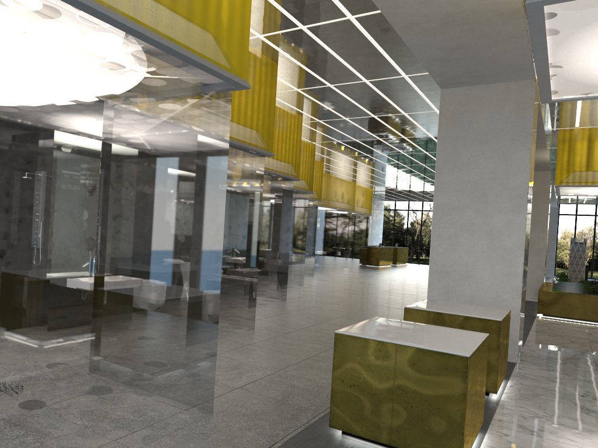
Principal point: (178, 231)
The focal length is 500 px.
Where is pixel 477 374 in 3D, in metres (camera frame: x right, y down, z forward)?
(3.11, 1.49, 5.19)

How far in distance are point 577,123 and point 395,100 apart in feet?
20.6

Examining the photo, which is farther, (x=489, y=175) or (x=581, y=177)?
(x=581, y=177)

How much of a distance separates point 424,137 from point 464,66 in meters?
9.66

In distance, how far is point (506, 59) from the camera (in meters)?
8.45

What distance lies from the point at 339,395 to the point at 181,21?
4.20 meters

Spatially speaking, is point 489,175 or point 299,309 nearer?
point 489,175

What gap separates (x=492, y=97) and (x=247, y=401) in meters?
7.90

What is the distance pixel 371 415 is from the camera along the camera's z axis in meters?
5.18

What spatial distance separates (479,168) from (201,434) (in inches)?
319

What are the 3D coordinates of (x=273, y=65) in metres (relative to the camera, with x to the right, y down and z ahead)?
(2.08, -3.62, 10.83)

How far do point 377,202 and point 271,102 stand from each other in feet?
130

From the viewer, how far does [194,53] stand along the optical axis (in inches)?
198

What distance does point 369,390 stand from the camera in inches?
205

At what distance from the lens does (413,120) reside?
51.3ft

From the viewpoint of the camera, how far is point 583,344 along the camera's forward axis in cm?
1169

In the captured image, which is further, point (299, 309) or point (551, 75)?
point (299, 309)

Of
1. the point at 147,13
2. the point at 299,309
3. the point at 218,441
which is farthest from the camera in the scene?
the point at 299,309

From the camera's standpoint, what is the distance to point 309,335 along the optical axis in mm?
10746

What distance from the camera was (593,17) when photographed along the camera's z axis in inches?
164

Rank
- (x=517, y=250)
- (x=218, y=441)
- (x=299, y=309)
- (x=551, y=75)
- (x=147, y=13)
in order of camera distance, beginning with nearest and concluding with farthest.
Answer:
(x=147, y=13), (x=218, y=441), (x=551, y=75), (x=517, y=250), (x=299, y=309)

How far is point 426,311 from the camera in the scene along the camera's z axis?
7603 millimetres

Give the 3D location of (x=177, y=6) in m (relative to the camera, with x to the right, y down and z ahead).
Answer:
(0.01, -2.16, 4.78)
